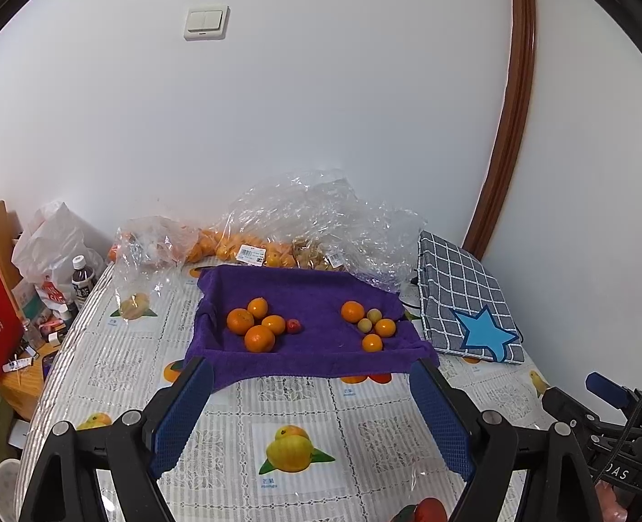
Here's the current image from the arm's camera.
Would you say the surface at column 457, row 259 sits under 400 mm away from the camera? Answer in JSON.

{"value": false}

How far is the surface at column 252, row 267 located from the surface at column 146, row 381 (mm)? Answer in JSON.

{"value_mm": 281}

Tell me the distance between the surface at column 403, row 445 and the surface at column 115, row 85. Answer in mm. Answer in JSON.

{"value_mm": 860}

Checking: how far is the surface at column 146, row 381 from my camera right now (mm)? Answer in JSON.

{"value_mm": 290}

Please tell me the depth of the surface at column 247, row 130 as seen from the camera. Answer in mm. Answer in JSON.

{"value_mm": 549}

